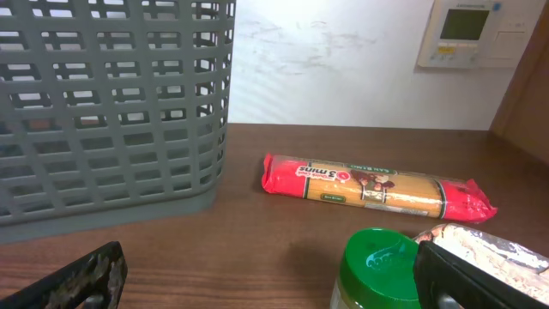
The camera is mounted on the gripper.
In terms of depth, which comes first from the camera: point (435, 152) or point (500, 219)? Reply in plain English.
Answer:
The nearer one is point (500, 219).
Distance from camera: which is greater, point (533, 106) or point (402, 269)? Reply in plain English.
Answer:
Point (533, 106) lies farther out.
Estimate the true distance between point (533, 106) and point (402, 269). Report lengths in mm. Reply in plain English.
Answer:
The distance is about 607 mm.
How much distance separates the camera from point (270, 108)? Report lengths in mm. Reply in plain English.
Answer:
It's about 614 mm away.
Find the distance between point (60, 252) and the camera. Report lengths in mm. Reply in plain English.
Answer:
Estimated at 297 mm.
